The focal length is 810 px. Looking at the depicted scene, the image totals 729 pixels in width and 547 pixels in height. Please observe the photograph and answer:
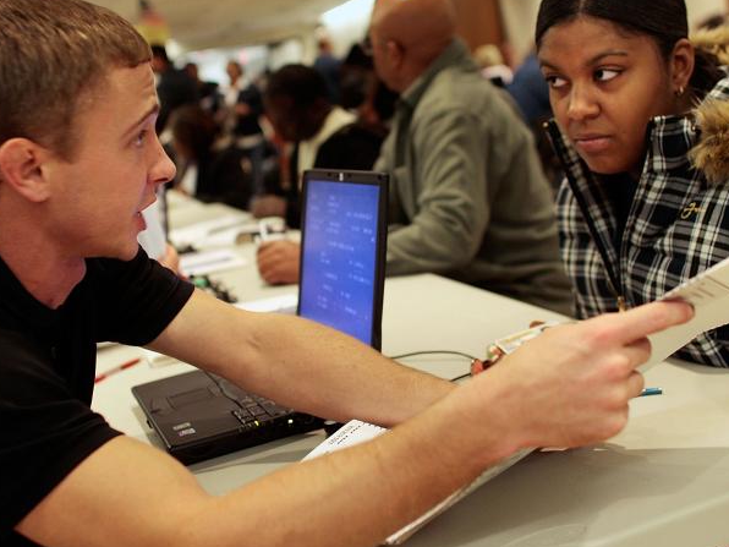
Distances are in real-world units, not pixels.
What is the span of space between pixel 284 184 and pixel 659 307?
3.25 metres

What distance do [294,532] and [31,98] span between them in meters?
0.49

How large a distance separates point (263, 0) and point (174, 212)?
8411 mm

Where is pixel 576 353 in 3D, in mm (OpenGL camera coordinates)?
(198, -74, -755)

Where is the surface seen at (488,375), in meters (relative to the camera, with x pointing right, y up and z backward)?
(0.12, -0.10, -0.78)

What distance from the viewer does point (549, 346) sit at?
2.51 feet

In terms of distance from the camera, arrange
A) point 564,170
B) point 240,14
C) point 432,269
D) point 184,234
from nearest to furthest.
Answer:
point 564,170 < point 432,269 < point 184,234 < point 240,14

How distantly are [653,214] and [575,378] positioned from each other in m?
0.68

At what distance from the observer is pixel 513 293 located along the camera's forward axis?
231 cm

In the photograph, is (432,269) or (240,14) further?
(240,14)

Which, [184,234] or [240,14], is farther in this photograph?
[240,14]

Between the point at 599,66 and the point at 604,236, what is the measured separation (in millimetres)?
326

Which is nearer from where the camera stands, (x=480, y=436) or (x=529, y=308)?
(x=480, y=436)

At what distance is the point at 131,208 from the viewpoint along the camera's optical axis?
35.9 inches

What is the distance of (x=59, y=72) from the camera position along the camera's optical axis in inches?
32.0

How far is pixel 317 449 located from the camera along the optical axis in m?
1.07

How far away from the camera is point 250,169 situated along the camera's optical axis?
5.07 m

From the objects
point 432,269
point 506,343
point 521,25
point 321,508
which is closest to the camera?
point 321,508

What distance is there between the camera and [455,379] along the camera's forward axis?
132cm

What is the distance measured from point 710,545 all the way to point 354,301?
0.75 metres

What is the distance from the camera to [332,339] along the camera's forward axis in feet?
3.77

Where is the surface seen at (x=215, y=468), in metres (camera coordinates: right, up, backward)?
(-0.20, -0.26, -1.11)

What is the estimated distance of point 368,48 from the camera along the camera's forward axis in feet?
10.3
